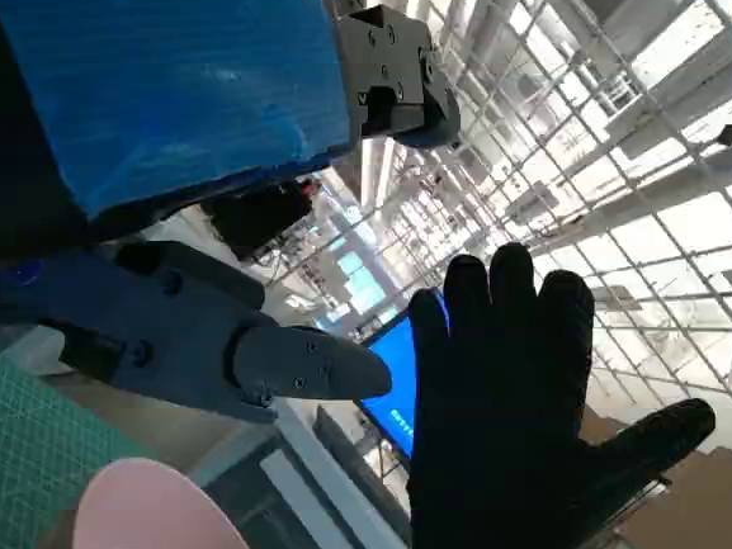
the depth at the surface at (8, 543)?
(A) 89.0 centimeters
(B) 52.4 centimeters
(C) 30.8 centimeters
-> C
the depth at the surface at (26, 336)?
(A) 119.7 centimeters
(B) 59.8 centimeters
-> A
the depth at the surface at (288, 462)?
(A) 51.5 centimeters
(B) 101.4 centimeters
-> B
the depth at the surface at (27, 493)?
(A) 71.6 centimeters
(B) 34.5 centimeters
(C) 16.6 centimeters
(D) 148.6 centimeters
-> B
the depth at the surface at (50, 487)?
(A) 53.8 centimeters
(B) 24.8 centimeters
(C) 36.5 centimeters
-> C
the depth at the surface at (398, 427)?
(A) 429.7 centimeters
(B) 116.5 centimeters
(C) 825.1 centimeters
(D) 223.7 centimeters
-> B
